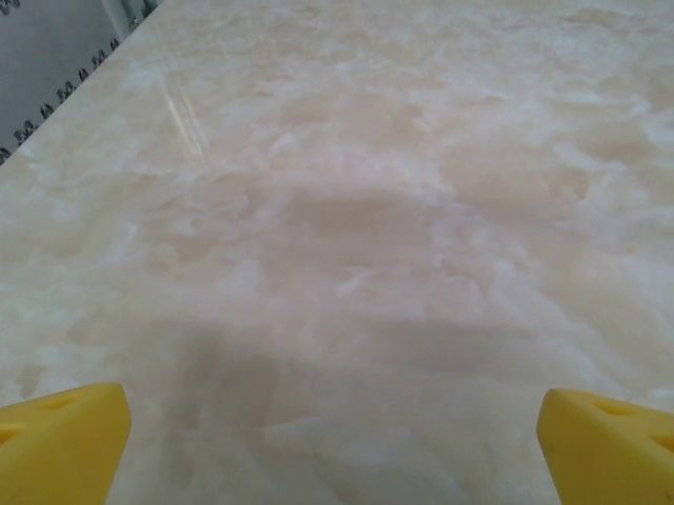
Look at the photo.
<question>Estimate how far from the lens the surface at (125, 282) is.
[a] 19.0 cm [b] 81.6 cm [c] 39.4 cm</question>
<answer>a</answer>
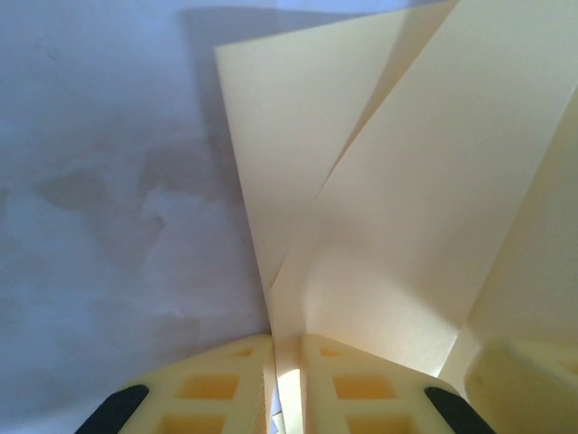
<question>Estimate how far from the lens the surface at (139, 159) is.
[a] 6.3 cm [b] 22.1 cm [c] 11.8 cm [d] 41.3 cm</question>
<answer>a</answer>
